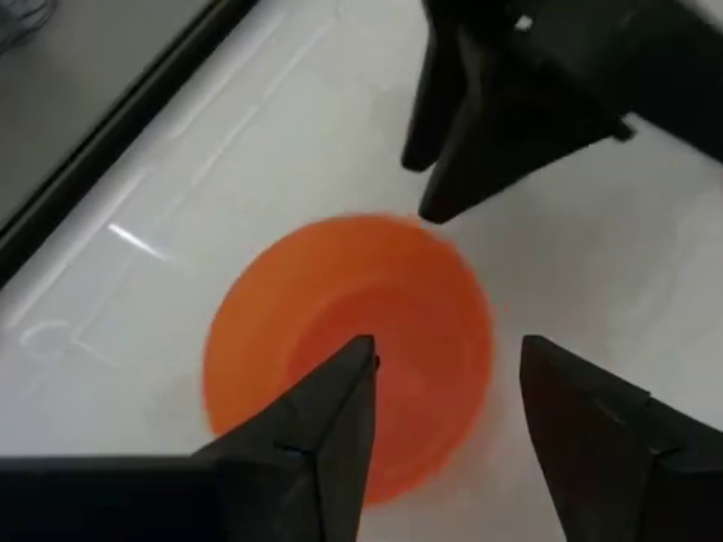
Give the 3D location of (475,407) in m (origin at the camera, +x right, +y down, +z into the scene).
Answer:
(0.050, 0.060, 0.211)

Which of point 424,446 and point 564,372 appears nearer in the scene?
point 564,372

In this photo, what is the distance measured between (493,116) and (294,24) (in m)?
0.274

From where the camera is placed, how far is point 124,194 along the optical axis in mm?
350

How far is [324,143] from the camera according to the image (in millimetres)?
312

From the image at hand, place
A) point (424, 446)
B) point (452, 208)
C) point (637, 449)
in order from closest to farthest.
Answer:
1. point (637, 449)
2. point (452, 208)
3. point (424, 446)

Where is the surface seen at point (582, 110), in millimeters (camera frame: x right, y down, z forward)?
(72, -52, 152)

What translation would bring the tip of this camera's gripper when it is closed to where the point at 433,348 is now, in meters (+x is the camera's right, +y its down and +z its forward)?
(0.013, 0.016, 0.121)

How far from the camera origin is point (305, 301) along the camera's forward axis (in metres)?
0.252

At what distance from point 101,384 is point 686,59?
0.304 meters

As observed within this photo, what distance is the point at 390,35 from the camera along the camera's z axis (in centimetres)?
33.9

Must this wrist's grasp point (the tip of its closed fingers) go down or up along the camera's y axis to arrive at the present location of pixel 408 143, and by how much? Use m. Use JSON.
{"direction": "up", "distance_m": 0.078}

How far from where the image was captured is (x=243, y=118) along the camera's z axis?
0.347m

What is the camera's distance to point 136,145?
0.370 metres

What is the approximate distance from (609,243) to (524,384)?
15.7 centimetres

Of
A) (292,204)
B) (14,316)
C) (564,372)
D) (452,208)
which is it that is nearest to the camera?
(564,372)

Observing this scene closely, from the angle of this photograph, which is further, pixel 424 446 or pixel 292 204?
pixel 292 204

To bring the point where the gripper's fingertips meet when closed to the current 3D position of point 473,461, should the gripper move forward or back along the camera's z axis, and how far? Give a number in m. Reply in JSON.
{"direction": "forward", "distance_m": 0.096}

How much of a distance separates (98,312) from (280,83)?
0.192m

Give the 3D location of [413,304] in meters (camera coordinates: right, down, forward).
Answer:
(0.026, 0.017, 0.240)

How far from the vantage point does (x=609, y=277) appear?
0.218m

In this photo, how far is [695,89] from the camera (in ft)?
0.313

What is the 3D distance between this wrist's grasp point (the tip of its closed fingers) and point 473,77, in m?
0.096

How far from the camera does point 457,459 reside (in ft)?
0.676

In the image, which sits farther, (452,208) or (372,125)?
(372,125)

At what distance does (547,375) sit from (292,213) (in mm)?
229

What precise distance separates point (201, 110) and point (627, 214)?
0.295 metres
